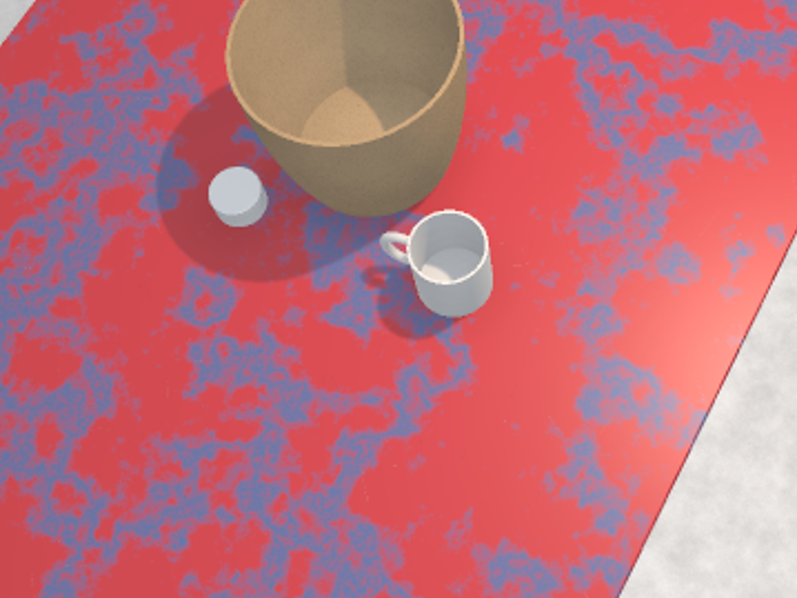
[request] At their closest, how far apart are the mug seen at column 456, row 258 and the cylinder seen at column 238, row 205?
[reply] 0.151 m.
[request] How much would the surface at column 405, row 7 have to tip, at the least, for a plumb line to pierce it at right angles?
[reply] 84 deg.
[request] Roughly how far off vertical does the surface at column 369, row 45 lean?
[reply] 12 deg.
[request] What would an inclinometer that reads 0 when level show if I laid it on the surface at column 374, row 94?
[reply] 0 deg.
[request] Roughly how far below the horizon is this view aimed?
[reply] 66 deg.
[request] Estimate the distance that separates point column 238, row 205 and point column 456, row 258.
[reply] 0.239 m.
